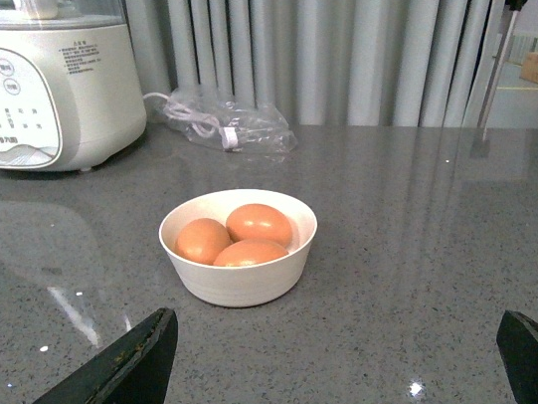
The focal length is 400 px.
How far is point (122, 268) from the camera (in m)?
0.333
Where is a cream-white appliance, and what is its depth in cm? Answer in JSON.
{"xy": [63, 102], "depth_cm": 43.8}
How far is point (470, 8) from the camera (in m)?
0.618
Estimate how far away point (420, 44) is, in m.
0.650
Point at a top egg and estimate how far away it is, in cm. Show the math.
Location: (255, 220)
Edge pixels: (227, 220), (290, 227)
Size in the image = √((290 - 227)² + (227 - 220)²) = 63 px
Actual size ≈ 5.4 cm
Distance = focal length · actual size / size in the image = 400 · 5.4 / 63 = 34.3 cm
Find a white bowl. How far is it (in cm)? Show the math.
Location: (255, 285)
Edge pixels: (164, 248), (309, 248)
Size in the image = 309 - 164 = 145 px
Actual size ≈ 10.7 cm
Distance = focal length · actual size / size in the image = 400 · 10.7 / 145 = 29.5 cm
